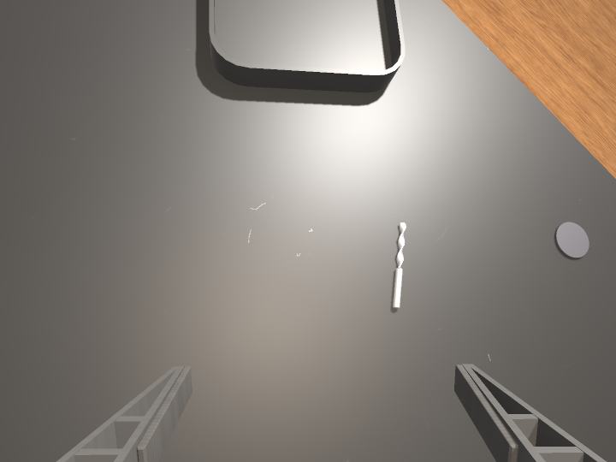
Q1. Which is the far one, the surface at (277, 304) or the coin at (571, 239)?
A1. coin at (571, 239)

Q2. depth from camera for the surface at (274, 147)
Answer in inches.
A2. 10.2

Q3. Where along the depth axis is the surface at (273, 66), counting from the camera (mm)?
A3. 252

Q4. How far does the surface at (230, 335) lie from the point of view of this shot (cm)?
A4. 22.6

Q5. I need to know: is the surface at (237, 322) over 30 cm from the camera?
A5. nope

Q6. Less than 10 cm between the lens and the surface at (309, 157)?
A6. nope

